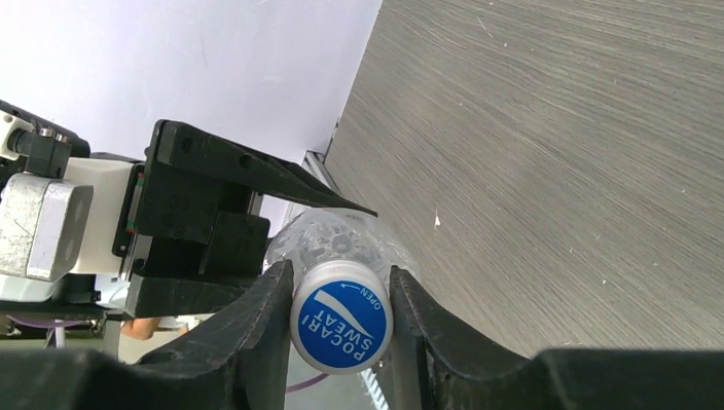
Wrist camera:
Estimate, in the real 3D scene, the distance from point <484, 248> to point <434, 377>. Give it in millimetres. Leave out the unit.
370

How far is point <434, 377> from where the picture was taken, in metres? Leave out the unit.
0.068

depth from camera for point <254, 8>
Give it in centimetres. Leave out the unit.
66.9

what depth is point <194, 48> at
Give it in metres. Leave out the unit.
0.671

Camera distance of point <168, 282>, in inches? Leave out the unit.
8.7

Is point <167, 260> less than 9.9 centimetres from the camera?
nope

